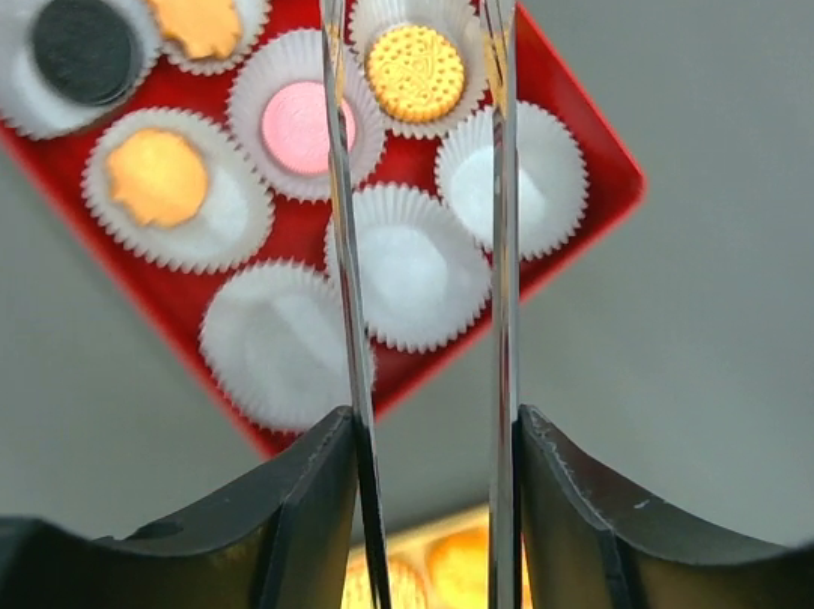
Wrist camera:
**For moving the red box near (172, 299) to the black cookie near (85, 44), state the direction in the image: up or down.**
up

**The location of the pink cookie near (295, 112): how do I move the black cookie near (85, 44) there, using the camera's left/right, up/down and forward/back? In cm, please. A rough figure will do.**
9 cm right; 2 cm down; 2 cm forward

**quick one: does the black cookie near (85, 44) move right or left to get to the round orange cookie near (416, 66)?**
right

